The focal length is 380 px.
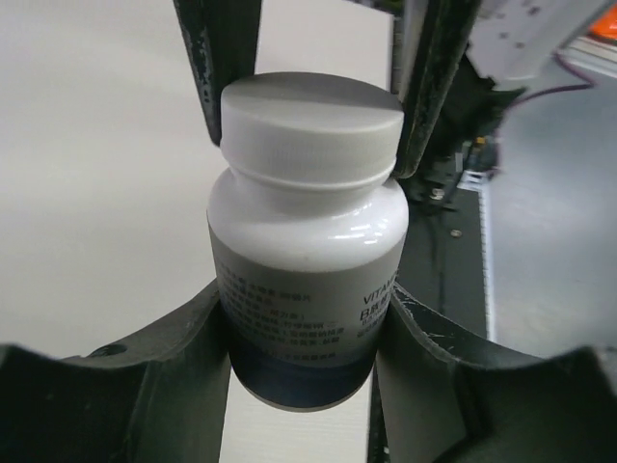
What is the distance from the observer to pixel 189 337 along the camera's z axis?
88 millimetres

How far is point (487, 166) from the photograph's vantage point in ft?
1.710

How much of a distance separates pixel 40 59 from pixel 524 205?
629mm

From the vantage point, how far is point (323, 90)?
0.284ft

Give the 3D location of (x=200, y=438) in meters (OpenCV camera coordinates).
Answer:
(-0.028, 0.051, 0.094)

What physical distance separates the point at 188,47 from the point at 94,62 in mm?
452

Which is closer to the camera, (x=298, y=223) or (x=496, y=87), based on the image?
(x=298, y=223)

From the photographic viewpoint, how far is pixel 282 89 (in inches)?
3.34

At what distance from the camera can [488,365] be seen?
6.1cm

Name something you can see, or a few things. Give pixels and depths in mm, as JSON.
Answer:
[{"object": "white capped bottle", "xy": [307, 241], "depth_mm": 80}]

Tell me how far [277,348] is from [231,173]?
0.152ft

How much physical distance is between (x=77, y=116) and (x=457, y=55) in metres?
0.451

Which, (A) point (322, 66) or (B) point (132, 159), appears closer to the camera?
(B) point (132, 159)

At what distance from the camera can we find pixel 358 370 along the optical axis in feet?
0.374

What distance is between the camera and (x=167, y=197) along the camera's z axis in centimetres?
40.4

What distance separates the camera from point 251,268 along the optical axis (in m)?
0.086

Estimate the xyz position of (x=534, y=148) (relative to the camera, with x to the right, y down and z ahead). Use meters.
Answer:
(0.333, -0.129, 0.559)
